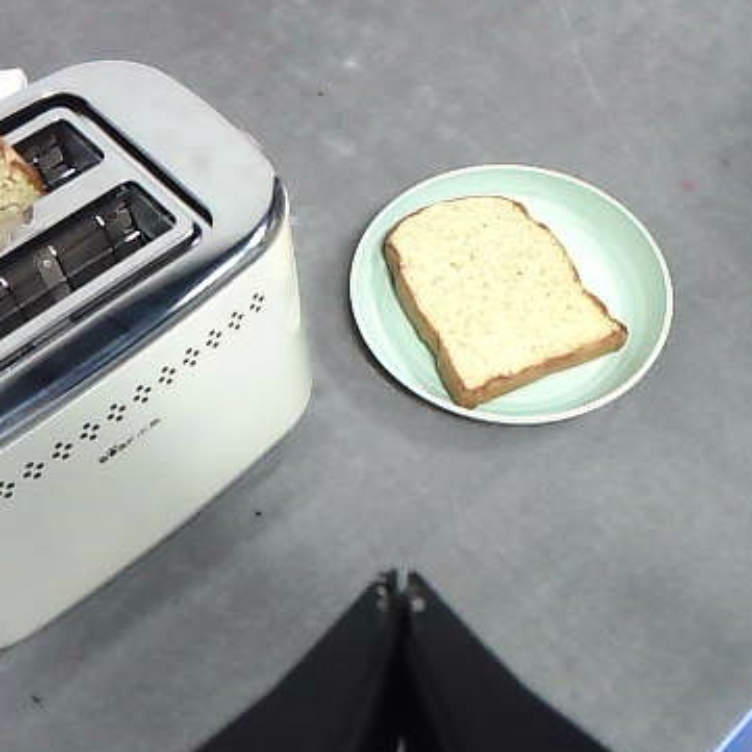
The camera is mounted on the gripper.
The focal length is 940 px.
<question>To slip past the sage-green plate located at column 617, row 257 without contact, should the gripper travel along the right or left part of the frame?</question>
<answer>left</answer>
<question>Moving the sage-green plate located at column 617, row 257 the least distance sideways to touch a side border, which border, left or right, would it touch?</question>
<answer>right</answer>
